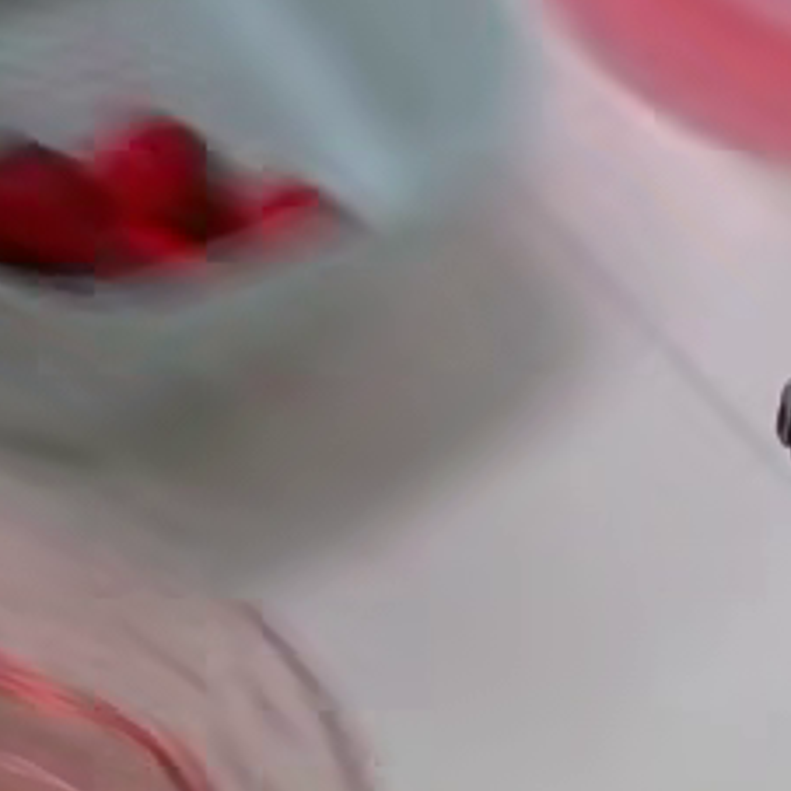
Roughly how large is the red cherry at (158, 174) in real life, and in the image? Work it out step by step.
True size ≈ 2.8 cm
Edge pixels: (127, 127), (195, 229)
Apparent size = √((195 - 127)² + (229 - 127)²) = 123 px
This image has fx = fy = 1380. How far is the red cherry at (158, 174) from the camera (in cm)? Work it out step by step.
Distance from the camera = focal length × true size / apparent size = 1380 × 2.8 / 123 = 31.4 cm
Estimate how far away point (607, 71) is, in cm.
36.4
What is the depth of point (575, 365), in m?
0.31
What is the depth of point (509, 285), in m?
0.32
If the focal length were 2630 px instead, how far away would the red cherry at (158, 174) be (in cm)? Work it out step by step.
Distance from the camera = focal length × true size / apparent size = 2630 × 2.8 / 123 = 59.9 cm
